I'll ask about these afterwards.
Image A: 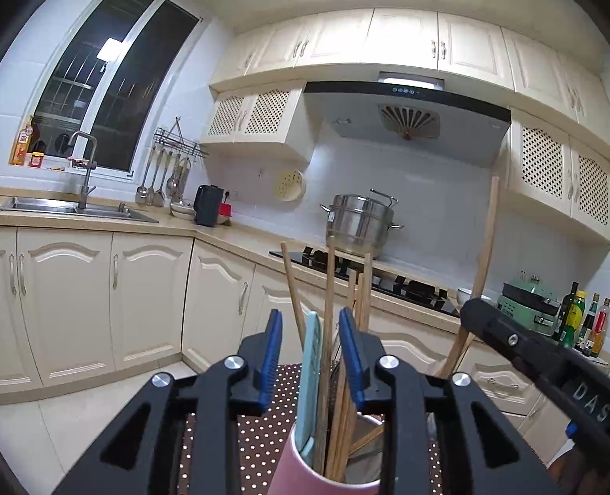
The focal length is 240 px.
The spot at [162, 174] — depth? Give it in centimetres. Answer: About 131.9 centimeters
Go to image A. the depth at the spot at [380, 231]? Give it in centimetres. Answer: About 96.4 centimeters
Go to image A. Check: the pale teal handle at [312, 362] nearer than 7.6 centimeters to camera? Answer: No
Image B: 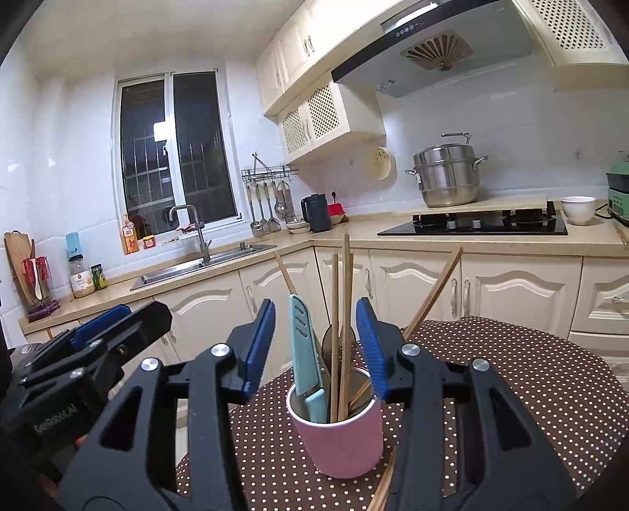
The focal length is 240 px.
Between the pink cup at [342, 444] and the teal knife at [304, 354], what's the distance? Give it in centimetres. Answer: About 9.3 centimeters
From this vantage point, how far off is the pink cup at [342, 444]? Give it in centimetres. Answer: About 15.0 centimeters
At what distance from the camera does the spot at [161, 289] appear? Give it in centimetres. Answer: About 86.0 centimeters
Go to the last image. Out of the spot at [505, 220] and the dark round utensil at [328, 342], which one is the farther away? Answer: The spot at [505, 220]
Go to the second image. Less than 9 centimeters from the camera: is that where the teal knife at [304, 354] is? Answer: No
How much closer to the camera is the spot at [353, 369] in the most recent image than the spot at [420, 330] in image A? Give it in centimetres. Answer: 43.6 centimeters
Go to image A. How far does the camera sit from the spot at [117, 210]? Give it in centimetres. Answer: About 94.2 centimeters
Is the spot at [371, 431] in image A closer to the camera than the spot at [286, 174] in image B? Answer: Yes
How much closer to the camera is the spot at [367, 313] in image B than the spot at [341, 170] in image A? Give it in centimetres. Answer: 125.2 centimeters
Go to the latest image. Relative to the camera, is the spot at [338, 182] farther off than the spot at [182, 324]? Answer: Yes
